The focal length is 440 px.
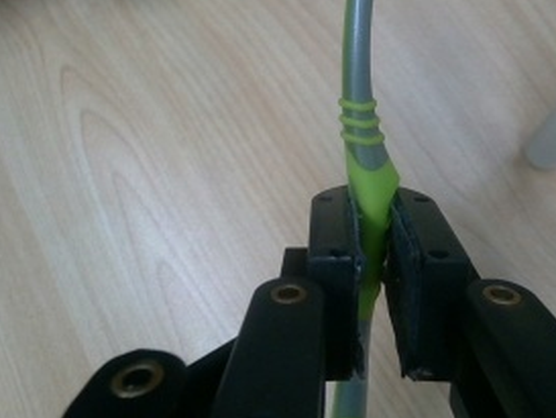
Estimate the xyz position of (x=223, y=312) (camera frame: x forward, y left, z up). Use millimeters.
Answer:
(194, 23, -45)

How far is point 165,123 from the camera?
22.1 centimetres

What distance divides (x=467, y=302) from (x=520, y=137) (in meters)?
0.148

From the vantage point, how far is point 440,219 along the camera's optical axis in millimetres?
87

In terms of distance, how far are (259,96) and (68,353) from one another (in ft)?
0.471

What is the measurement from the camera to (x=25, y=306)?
213 mm

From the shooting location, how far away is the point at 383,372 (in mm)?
176

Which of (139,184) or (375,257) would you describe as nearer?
(375,257)

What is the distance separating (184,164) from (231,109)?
0.113ft

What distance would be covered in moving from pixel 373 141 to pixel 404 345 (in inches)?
1.60

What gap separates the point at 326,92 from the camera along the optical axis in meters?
0.209

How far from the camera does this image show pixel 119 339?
0.201m

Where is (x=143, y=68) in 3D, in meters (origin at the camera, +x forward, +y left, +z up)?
(0.231, 0.067, 0.071)

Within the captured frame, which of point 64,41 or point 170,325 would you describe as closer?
point 170,325

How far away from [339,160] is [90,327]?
5.22 inches

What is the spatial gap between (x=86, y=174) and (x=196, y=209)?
59mm

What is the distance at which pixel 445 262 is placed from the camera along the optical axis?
7.2 centimetres

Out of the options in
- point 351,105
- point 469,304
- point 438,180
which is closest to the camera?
point 469,304

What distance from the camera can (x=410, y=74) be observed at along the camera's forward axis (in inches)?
8.00

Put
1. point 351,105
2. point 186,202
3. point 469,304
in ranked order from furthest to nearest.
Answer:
point 186,202 → point 351,105 → point 469,304

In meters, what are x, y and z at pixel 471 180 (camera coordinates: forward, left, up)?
(0.186, -0.085, 0.013)

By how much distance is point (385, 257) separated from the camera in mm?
100
